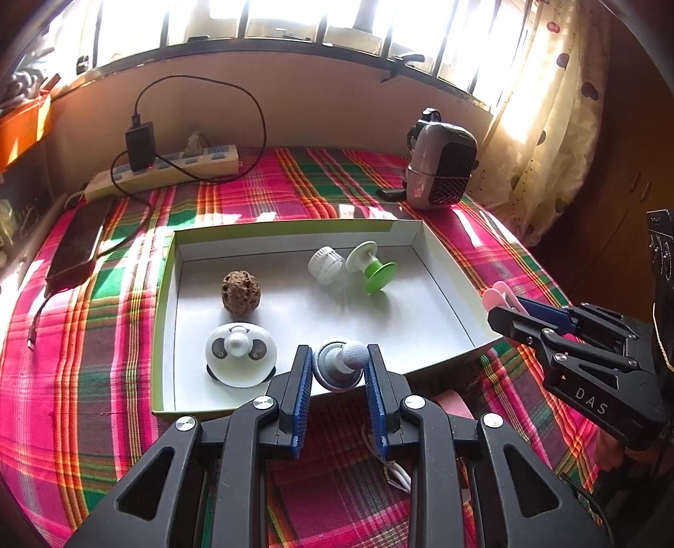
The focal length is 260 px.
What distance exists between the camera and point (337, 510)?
0.349 ft

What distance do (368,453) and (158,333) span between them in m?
0.146

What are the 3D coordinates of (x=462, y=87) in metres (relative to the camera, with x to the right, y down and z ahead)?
(0.324, -0.512, 0.464)

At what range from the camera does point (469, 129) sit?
545mm

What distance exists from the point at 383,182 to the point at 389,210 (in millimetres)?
101

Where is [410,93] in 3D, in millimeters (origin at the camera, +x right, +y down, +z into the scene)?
(159, -415, 429)

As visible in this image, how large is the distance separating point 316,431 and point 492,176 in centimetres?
79.4

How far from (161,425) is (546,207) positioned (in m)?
0.965

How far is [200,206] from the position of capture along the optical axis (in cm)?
26.4

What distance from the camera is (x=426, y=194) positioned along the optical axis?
1.050 ft

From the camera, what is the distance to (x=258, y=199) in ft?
0.969

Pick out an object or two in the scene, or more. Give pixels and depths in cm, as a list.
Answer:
- shallow white tray [447, 270]: 23.1 cm

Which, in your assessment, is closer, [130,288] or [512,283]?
[130,288]

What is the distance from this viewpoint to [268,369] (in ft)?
0.484

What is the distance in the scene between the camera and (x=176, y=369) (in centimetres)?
14.1

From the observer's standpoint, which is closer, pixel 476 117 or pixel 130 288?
pixel 130 288

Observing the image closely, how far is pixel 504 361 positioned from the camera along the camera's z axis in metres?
0.197

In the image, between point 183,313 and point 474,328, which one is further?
point 474,328
